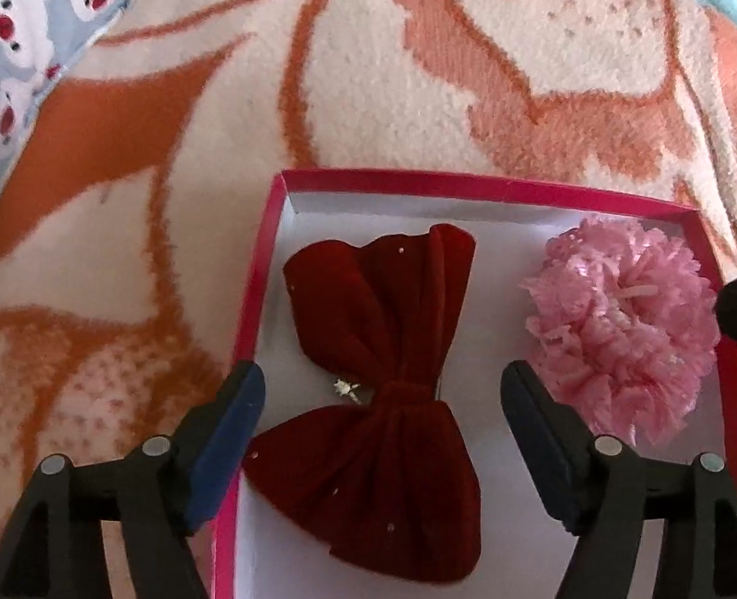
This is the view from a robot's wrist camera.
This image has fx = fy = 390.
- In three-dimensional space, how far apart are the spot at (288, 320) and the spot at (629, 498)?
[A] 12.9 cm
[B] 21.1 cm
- [A]
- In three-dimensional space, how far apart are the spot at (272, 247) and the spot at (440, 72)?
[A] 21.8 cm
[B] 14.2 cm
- [B]
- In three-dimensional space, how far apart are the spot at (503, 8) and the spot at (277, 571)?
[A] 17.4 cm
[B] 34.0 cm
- [B]
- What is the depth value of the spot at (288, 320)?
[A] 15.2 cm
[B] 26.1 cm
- [A]
